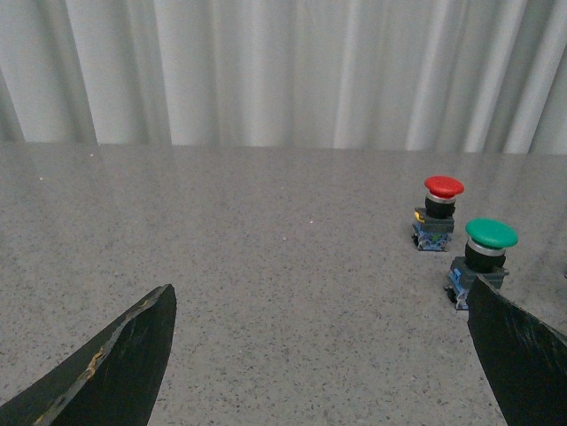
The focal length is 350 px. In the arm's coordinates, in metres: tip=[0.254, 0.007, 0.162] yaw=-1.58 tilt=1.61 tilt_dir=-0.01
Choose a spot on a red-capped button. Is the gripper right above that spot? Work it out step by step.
Red-capped button: pixel (444, 186)
Spot straight below the gripper: below the picture
Error right in the picture ~ 0.154 m
Error up in the picture ~ 0.245 m
Picture right, in the arm's axes = (cos(yaw), sin(yaw)) = (cos(-1.58), sin(-1.58)) = (-0.009, -1.000)
Picture up, in the arm's axes = (-sin(yaw), cos(yaw)) = (1.000, -0.009)
Move = error right * picture right + error up * picture up = 0.154 * (-0.009, -1.000) + 0.245 * (1.000, -0.009) = (0.244, -0.156) m
Goal = tip + move = (0.254, 0.007) + (0.244, -0.156) = (0.498, -0.149) m
Distance to move = sqrt(0.244**2 + (-0.156)**2) = 0.290 m
Lined up (within 0.02 m)? 0.290 >= 0.02, so no
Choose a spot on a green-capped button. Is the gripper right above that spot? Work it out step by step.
Green-capped button: pixel (489, 232)
Spot straight below the gripper: below the picture
Error right in the picture ~ 0.157 m
Error up in the picture ~ 0.161 m
Picture right, in the arm's axes = (cos(yaw), sin(yaw)) = (cos(-1.58), sin(-1.58)) = (-0.009, -1.000)
Picture up, in the arm's axes = (-sin(yaw), cos(yaw)) = (1.000, -0.009)
Move = error right * picture right + error up * picture up = 0.157 * (-0.009, -1.000) + 0.161 * (1.000, -0.009) = (0.160, -0.158) m
Goal = tip + move = (0.254, 0.007) + (0.160, -0.158) = (0.414, -0.151) m
Distance to move = sqrt(0.160**2 + (-0.158)**2) = 0.225 m
Lined up (within 0.02 m)? 0.225 >= 0.02, so no
